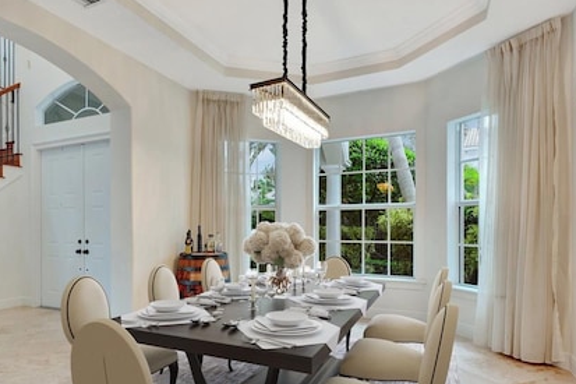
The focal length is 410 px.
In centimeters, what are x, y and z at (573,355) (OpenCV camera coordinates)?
(219, 128, 342)

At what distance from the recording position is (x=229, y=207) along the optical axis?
506cm

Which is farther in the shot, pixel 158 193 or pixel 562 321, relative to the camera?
pixel 158 193

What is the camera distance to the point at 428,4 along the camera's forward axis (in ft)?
12.2

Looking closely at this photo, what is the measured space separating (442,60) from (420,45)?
32 cm

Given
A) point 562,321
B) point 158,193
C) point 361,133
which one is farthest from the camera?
point 361,133

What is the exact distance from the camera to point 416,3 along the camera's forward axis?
3.69 metres

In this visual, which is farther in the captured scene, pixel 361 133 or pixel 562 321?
pixel 361 133

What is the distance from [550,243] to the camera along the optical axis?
3.59 m

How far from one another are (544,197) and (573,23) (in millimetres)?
1347

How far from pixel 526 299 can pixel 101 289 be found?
3330 millimetres

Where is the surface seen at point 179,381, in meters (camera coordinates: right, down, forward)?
(-0.80, 1.40, 2.86)

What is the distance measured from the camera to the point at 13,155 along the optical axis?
18.5ft

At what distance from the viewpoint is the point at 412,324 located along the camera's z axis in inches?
117

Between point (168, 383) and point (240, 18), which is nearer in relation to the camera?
point (168, 383)

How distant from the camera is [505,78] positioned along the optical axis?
13.1 feet

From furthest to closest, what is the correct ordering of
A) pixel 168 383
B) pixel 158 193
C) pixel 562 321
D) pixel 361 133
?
pixel 361 133 > pixel 158 193 > pixel 562 321 > pixel 168 383

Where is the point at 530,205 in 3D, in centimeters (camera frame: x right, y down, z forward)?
(196, 13, 367)

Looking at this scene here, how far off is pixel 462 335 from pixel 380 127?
2.49 metres

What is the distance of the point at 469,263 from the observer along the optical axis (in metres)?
4.60

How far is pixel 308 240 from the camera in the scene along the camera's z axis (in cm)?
242

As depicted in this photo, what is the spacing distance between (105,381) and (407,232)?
4337mm

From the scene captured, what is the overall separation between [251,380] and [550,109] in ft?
10.5
